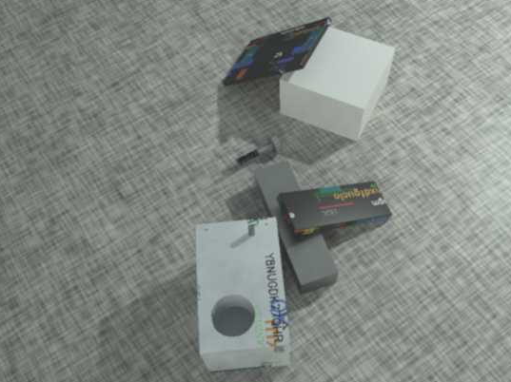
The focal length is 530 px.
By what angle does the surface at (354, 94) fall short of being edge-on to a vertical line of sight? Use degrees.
90
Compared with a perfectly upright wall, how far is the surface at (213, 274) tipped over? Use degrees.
90
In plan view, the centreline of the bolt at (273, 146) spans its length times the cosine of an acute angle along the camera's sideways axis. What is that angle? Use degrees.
29
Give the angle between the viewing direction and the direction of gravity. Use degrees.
32
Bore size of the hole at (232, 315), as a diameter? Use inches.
1.3
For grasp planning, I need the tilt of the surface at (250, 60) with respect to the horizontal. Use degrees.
35
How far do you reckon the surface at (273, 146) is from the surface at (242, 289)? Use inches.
7.2
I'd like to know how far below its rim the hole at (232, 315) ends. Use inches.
1.1
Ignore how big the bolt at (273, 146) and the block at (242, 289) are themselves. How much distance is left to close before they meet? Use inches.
3.6
